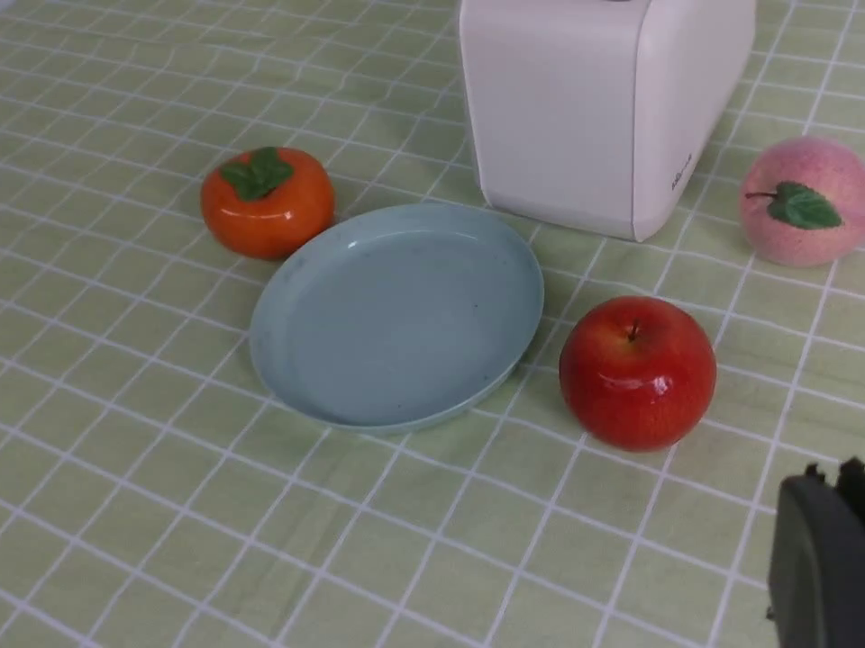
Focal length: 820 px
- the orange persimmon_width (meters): 0.088
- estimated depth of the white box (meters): 0.440
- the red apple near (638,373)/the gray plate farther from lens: gray plate
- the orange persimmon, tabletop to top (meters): 0.061
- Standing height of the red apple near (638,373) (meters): 0.074
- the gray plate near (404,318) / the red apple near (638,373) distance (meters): 0.190
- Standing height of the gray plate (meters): 0.018
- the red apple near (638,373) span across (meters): 0.078
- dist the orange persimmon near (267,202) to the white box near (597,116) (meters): 0.237
